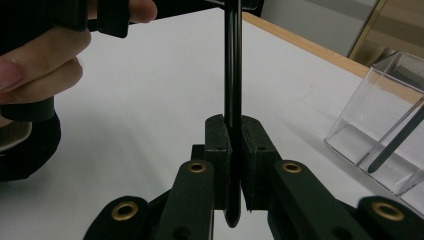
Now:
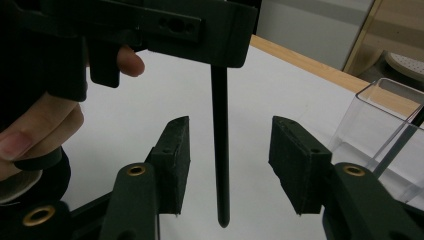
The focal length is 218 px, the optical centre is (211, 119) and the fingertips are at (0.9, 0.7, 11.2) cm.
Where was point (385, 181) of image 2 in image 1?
[391, 165]
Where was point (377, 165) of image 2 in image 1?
[383, 149]
